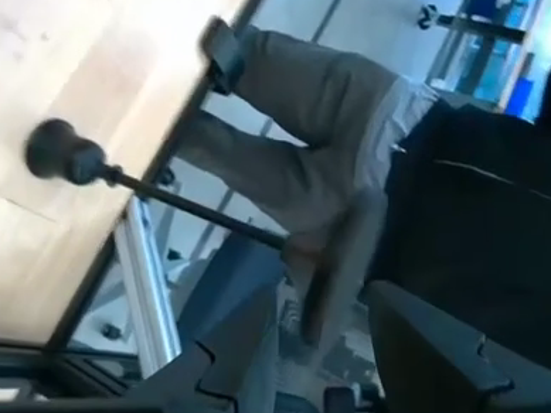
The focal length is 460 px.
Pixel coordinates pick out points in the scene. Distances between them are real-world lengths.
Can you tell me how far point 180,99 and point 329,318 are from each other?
212 millimetres

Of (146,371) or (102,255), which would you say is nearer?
(146,371)

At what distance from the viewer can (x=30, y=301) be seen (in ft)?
0.852

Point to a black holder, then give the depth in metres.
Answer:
[53, 150], 0.222 metres

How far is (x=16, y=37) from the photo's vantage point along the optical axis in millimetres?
199

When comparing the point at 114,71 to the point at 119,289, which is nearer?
the point at 114,71

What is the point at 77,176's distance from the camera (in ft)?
0.727

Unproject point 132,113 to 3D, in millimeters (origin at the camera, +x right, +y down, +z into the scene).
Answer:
(-86, -56, 278)

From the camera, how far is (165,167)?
32.7 cm

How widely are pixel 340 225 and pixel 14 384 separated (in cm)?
20.9

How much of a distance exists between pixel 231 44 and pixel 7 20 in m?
0.164

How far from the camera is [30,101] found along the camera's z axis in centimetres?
21.6

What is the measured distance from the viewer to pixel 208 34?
31.5 centimetres

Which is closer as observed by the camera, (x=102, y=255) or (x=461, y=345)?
(x=461, y=345)

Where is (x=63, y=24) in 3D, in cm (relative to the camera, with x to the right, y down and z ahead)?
(-10.0, -8.6, 21.6)

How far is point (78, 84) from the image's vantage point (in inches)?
9.28

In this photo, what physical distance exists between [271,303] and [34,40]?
0.184 m

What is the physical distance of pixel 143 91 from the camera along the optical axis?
0.279 metres
